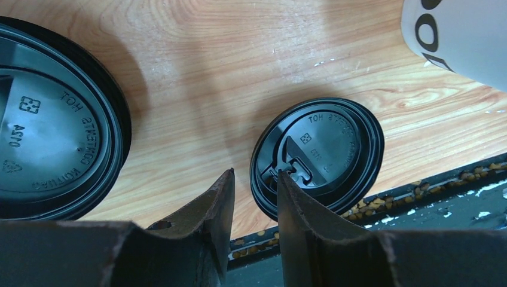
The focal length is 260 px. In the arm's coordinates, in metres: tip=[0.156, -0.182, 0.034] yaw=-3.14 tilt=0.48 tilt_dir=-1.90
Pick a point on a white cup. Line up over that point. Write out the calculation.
White cup: pixel (453, 29)
Going straight down, the gripper lands at: (251, 163)
Offset right in the image ≈ 0.084 m
Offset up in the image ≈ 0.079 m
Image right, in the arm's axes = (cos(yaw), sin(yaw)) = (cos(-3.14), sin(-3.14)) = (-1.000, -0.002)
Image up, in the arm's axes = (-sin(yaw), cos(yaw)) = (0.002, -1.000)
Move = offset right × image right + offset up × image up = 0.084 × (-1.000, -0.002) + 0.079 × (0.002, -1.000) = (-0.084, -0.079) m
Goal = tip + move = (0.156, -0.182) + (-0.084, -0.079) = (0.072, -0.261) m
Length of the move = √((-0.084)² + (-0.079)²) = 0.115 m
Already lined up (within 0.02 m)? 0.115 ≥ 0.02, so no
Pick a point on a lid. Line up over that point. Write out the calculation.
Lid: pixel (321, 143)
Going straight down, the gripper lands at: (251, 163)
Offset right in the image ≈ 0.048 m
Offset up in the image ≈ 0.008 m
Image right, in the arm's axes = (cos(yaw), sin(yaw)) = (cos(-3.14), sin(-3.14)) = (-1.000, -0.002)
Image up, in the arm's axes = (-sin(yaw), cos(yaw)) = (0.002, -1.000)
Move = offset right × image right + offset up × image up = 0.048 × (-1.000, -0.002) + 0.008 × (0.002, -1.000) = (-0.048, -0.008) m
Goal = tip + move = (0.156, -0.182) + (-0.048, -0.008) = (0.108, -0.190) m
Length of the move = √((-0.048)² + (-0.008)²) = 0.049 m
Already lined up (within 0.02 m)? 0.049 ≥ 0.02, so no
